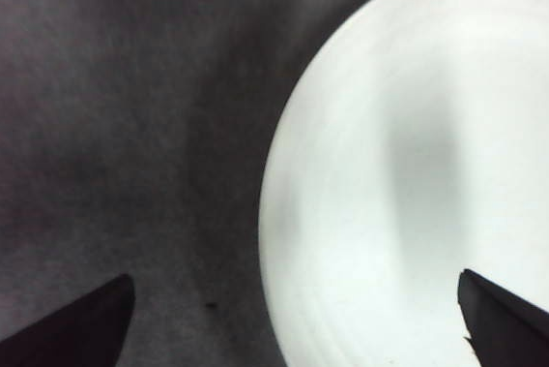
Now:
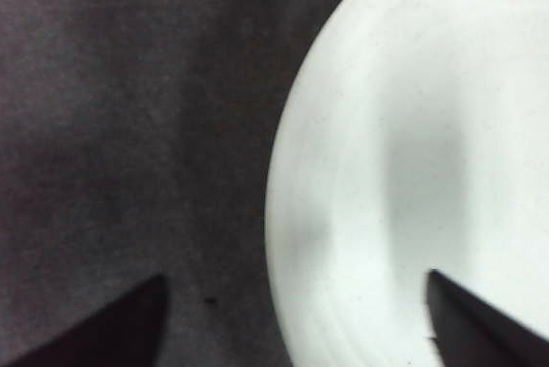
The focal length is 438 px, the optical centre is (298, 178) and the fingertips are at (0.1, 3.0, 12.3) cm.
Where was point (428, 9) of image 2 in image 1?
[415, 43]
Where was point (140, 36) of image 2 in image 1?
[152, 76]
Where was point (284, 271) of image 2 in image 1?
[276, 273]
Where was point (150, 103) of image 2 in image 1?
[159, 132]
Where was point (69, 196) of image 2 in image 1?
[85, 212]
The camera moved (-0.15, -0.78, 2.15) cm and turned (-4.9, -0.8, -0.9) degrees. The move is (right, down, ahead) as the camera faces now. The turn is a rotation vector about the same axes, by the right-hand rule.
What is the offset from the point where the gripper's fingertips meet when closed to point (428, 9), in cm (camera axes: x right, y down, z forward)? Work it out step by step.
In image 1: (415, 43)
Lens distortion: small
Corrected for the turn = (415, 43) rotated by (4.9, 0.8, 0.9) degrees = (428, 2)
Shift in y = 2 - 9 = -7 px, too small to triangulate
Depth ≈ 14.7 cm
Right of the camera = (x - centre x) · depth / focal length = (428 - 298) · 14.7 / 438 = 4.4 cm
Down from the camera = (y - centre y) · depth / focal length = (9 - 178) · 14.7 / 438 = -5.7 cm
Offset = (right, down, depth) - fingertips = (4.4, -5.7, 14.7) - (0.1, 3.0, 12.3) = (4.3, -8.7, 2.4) cm
Between the fingers? no
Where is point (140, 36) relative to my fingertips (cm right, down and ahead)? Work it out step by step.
In image 1: (152, 76)
Lens distortion: small
Corrected for the turn = (152, 76) rotated by (4.9, 0.8, 0.9) degrees = (157, 34)
Shift in x = 157 - 140 = 17 px
Pixels from centre = 157 - 298 = -141 px
Depth = (focal length · move right - pixels from centre · move ahead) / shift = (438 · (-0.15) - (-141) · 2.15) / 17 = (-65.7 - (-303.15)) / 17 = 237.45 / 17 = 14.0 cm
Right of the camera = (x - centre x) · depth / focal length = (140 - 298) · 14.0 / 438 = -5.1 cm
Down from the camera = (y - centre y) · depth / focal length = (36 - 178) · 14.0 / 438 = -4.5 cm
Offset = (right, down, depth) - fingertips = (-5.1, -4.5, 14.0) - (0.1, 3.0, 12.3) = (-5.2, -7.5, 1.7) cm
Between the fingers? no
